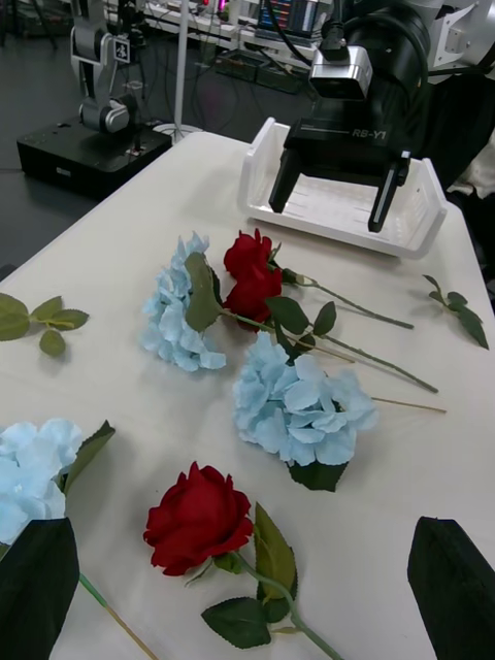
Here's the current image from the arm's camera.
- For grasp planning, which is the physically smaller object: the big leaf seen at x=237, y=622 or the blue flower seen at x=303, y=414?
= big leaf
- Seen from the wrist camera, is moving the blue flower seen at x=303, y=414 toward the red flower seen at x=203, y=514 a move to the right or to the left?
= left
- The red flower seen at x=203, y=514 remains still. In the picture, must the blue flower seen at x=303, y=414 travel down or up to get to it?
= down
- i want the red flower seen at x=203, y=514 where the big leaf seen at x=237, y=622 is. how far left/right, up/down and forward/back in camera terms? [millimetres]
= 26 right, 80 down and 8 back
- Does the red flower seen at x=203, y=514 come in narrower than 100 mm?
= Yes
